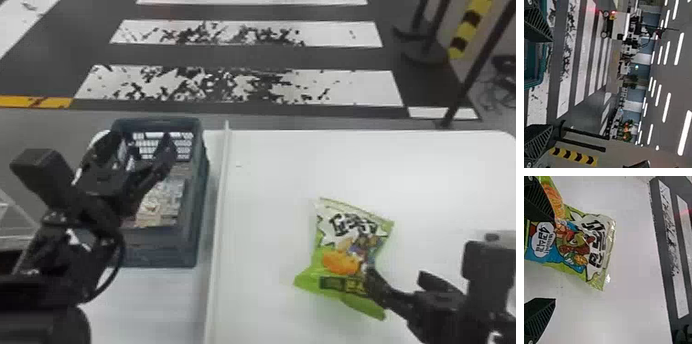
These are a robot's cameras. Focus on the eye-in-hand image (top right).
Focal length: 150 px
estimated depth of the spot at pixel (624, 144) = 2.91m
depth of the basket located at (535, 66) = 0.35m
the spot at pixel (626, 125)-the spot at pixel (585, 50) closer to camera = the spot at pixel (585, 50)
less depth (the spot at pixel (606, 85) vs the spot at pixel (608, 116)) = the spot at pixel (606, 85)
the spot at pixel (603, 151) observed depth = 2.26m
